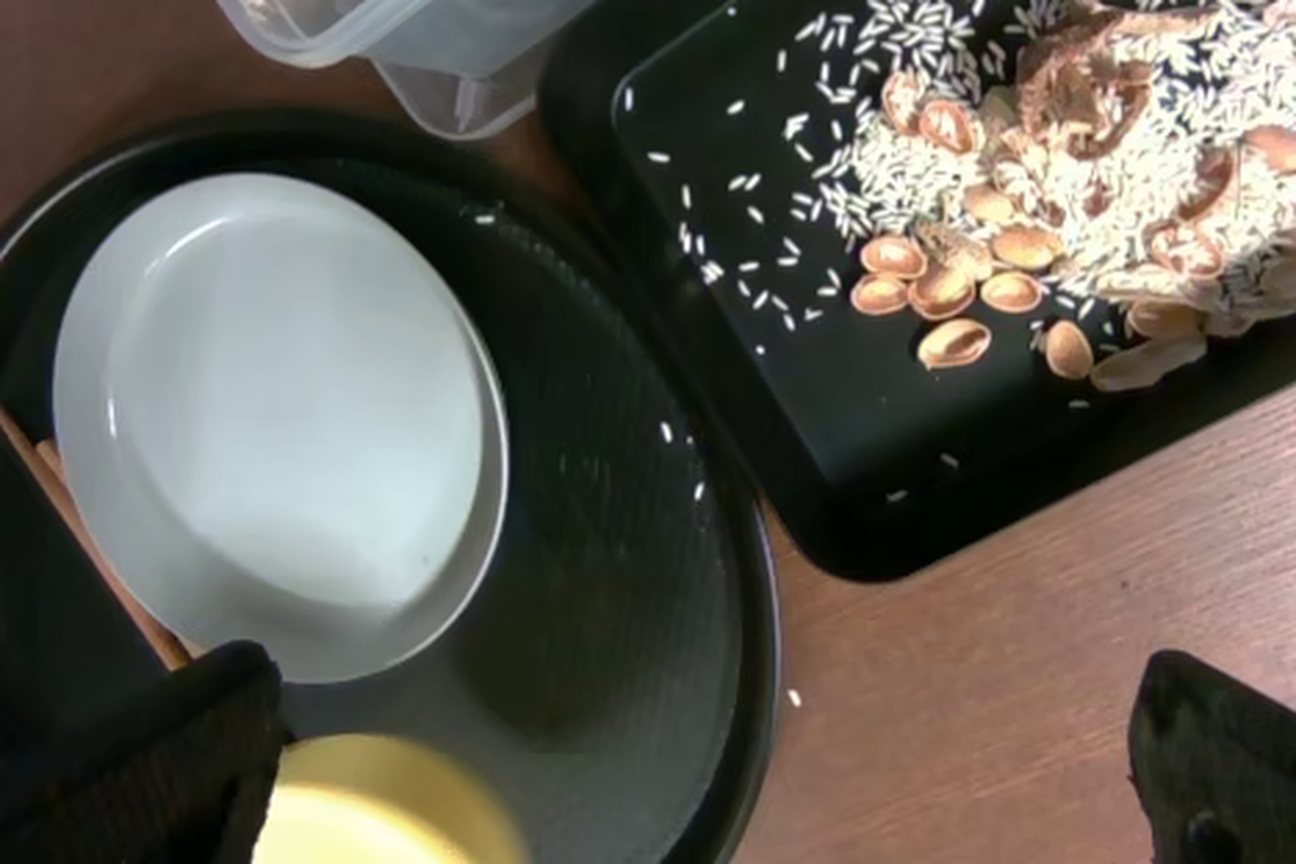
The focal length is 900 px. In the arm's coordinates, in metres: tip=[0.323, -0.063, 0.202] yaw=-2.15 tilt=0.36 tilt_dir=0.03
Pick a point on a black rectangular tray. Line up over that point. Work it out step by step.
Black rectangular tray: pixel (904, 458)
Going straight down, the gripper lands at: (838, 389)
Gap right in the image ≈ 0.022 m
Gap up in the image ≈ -0.023 m
Image right, in the arm's axes = (cos(yaw), sin(yaw)) = (cos(-2.15), sin(-2.15)) = (-0.547, -0.837)
Image up, in the arm's axes = (-sin(yaw), cos(yaw)) = (0.837, -0.547)
Move = gap right * image right + gap up * image up = 0.022 * (-0.547, -0.837) + (-0.023) * (0.837, -0.547) = (-0.031, -0.006) m
Goal = tip + move = (0.323, -0.063) + (-0.031, -0.006) = (0.292, -0.069) m
Distance to move = sqrt((-0.031)^2 + (-0.006)^2) = 0.032 m
Already lined up (within 0.02 m)? 0.032 >= 0.02, so no
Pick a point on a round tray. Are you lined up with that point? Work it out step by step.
Round tray: pixel (594, 685)
Going straight down, the gripper lands at: (838, 389)
Gap right in the image ≈ -0.086 m
Gap up in the image ≈ -0.115 m
Image right, in the arm's axes = (cos(yaw), sin(yaw)) = (cos(-2.15), sin(-2.15)) = (-0.547, -0.837)
Image up, in the arm's axes = (-sin(yaw), cos(yaw)) = (0.837, -0.547)
Move = gap right * image right + gap up * image up = -0.086 * (-0.547, -0.837) + (-0.115) * (0.837, -0.547) = (-0.049, 0.135) m
Goal = tip + move = (0.323, -0.063) + (-0.049, 0.135) = (0.274, 0.072) m
Distance to move = sqrt((-0.049)^2 + 0.135^2) = 0.144 m
Lined up (within 0.02 m)? 0.144 >= 0.02, so no
